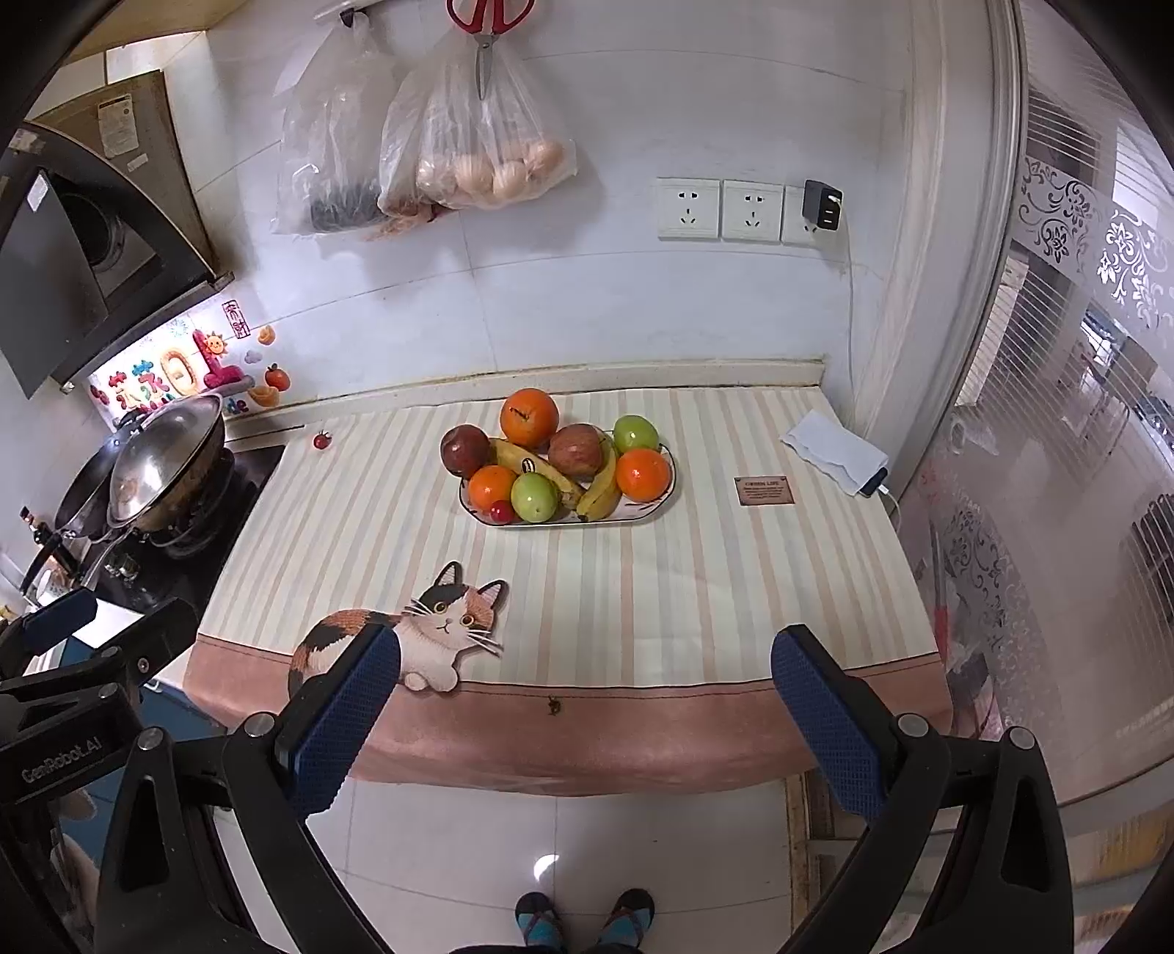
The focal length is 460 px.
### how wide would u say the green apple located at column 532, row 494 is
around 5.5 cm

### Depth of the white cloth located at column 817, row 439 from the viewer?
around 59.1 cm

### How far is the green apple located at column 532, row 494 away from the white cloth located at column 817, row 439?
around 40.9 cm

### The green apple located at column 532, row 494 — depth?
around 51.0 cm

